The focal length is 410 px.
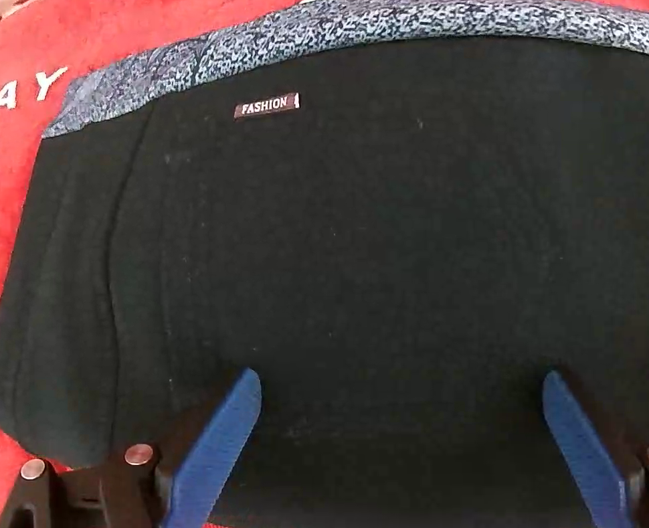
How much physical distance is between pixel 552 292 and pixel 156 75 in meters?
0.174

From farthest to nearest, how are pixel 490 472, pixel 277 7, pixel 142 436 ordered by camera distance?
pixel 277 7 > pixel 142 436 > pixel 490 472

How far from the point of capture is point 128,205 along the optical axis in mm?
148

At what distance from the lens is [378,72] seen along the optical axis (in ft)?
0.427

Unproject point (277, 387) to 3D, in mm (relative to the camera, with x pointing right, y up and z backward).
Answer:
(-15, -36, -117)

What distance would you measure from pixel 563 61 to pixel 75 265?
0.664 ft

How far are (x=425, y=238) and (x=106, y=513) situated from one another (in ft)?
0.346

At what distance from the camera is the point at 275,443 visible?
0.114m

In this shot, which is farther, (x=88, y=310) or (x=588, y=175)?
(x=88, y=310)

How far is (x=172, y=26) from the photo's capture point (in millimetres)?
207

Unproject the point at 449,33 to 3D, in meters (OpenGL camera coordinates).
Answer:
(0.041, 0.083, -0.126)

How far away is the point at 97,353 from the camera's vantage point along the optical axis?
137 mm

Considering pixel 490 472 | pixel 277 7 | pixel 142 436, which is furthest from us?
pixel 277 7

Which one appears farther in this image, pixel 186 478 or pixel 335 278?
pixel 335 278

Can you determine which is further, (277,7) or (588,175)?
(277,7)

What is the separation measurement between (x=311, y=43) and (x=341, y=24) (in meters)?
0.013

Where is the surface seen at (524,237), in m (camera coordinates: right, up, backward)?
(0.057, 0.008, -0.109)

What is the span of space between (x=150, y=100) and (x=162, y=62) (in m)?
0.018

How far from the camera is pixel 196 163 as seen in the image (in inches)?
5.53

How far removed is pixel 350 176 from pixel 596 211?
77 millimetres

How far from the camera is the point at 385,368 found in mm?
111

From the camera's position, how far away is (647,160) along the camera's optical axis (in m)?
0.103

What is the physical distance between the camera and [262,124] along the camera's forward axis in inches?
5.34
